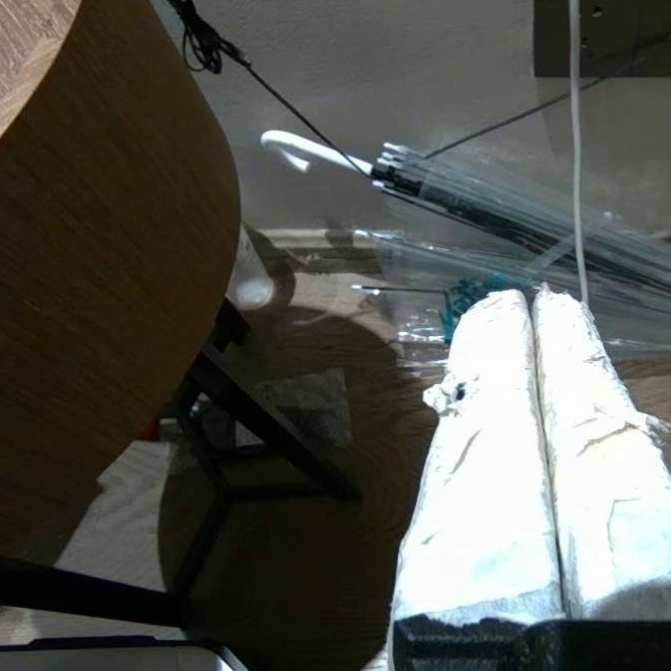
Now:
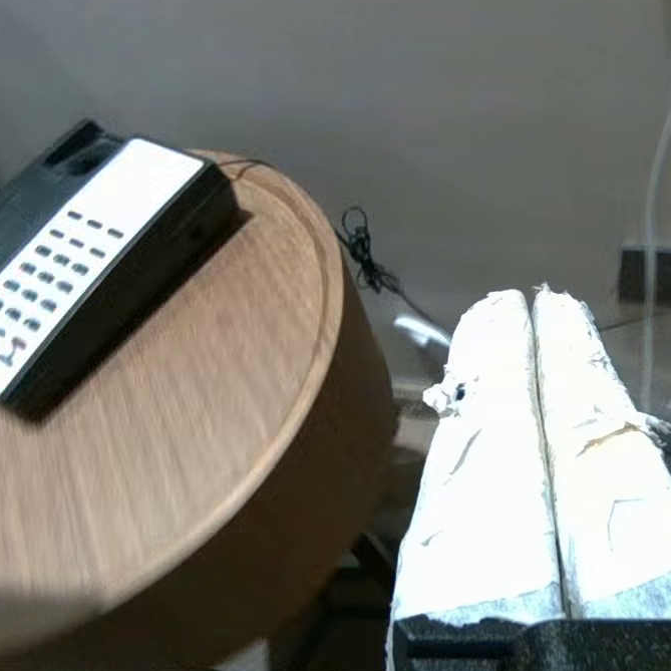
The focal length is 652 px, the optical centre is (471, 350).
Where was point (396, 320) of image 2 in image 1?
[264, 132]
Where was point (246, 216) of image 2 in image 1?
out of view
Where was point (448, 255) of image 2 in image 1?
[317, 24]
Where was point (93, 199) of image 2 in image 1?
out of view
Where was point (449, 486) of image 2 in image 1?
on the gripper
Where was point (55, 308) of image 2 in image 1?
out of view
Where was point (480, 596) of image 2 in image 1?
on the gripper
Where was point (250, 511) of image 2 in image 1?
out of view
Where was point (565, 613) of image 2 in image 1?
on the gripper
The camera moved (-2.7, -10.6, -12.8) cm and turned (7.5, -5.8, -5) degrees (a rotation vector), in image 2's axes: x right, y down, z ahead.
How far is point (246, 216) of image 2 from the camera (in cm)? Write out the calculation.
In image 1: out of view, so can't triangulate
Estimated depth ~ 49.6 cm
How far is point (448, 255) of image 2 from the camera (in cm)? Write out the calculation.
In image 1: (317, 24)
Lens distortion: small
Corrected for the turn = (317, 24) rotated by (-7.5, 5.8, 5) degrees = (415, 120)
Shift in y = 120 - 255 = -135 px
Pixels from centre = 120 - 350 = -230 px
Depth = (focal length * move down - pixels from centre * move ahead) / shift = (652 * (-10.6) - (-230) * (-12.8)) / (-135) = (-6911.2 - 2944) / (-135) = -9855.2 / (-135) = 73.0 cm
